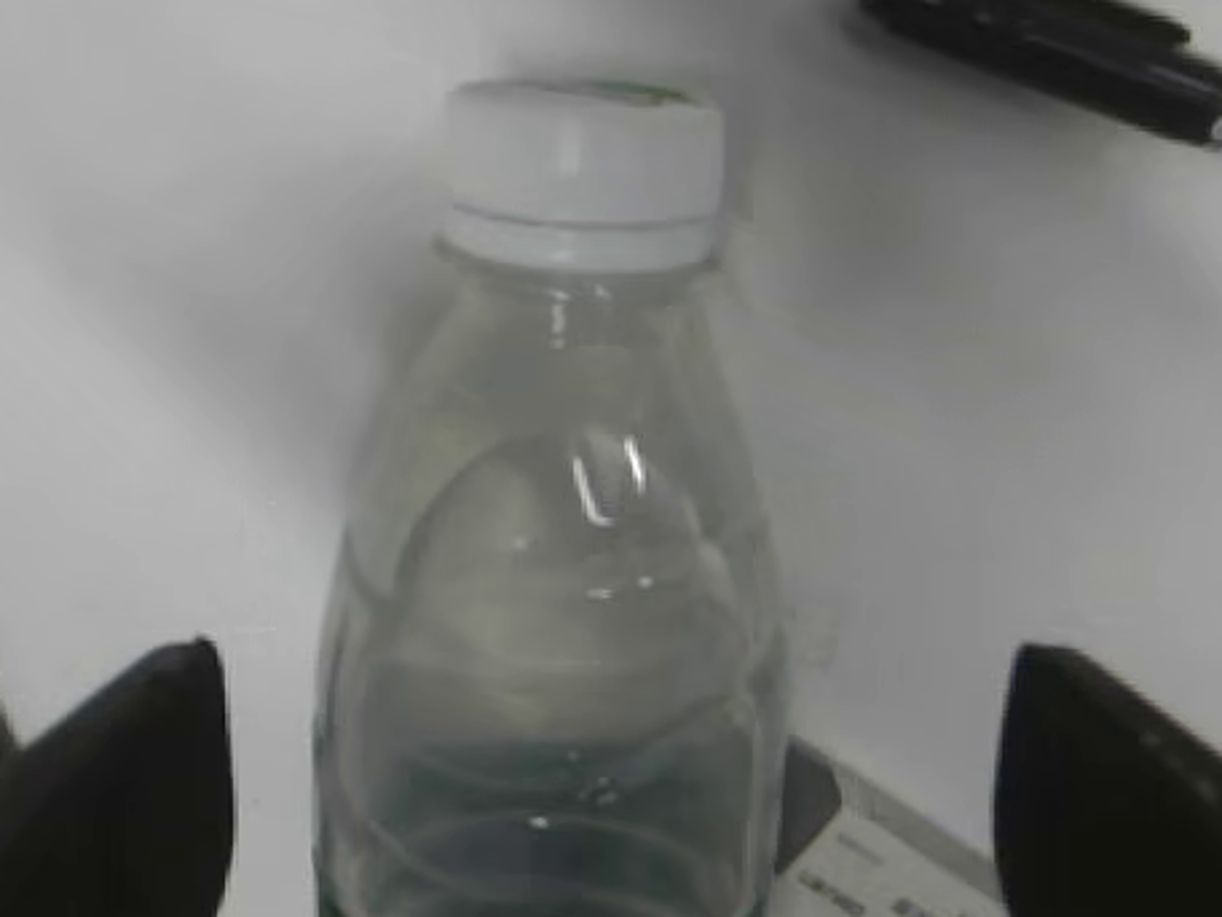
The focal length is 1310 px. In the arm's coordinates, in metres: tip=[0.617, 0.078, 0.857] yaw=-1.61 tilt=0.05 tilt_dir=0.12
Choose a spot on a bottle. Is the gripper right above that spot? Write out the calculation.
Bottle: at (464, 896)
Where the gripper would land: (605, 440)
Error right in the picture: about -0.016 m
Error up in the picture: about -0.042 m
Picture right, in the arm's axes = (cos(yaw), sin(yaw)) = (cos(-1.61), sin(-1.61)) = (-0.039, -0.999)
Picture up, in the arm's axes = (-sin(yaw), cos(yaw)) = (0.999, -0.039)
Move = error right * picture right + error up * picture up = -0.016 * (-0.039, -0.999) + (-0.042) * (0.999, -0.039) = (-0.041, 0.018) m
Goal = tip + move = (0.617, 0.078) + (-0.041, 0.018) = (0.576, 0.096) m
Length of the move = sqrt((-0.041)^2 + 0.018^2) = 0.045 m
Lined up (within 0.02 m)? 0.045 >= 0.02, so no
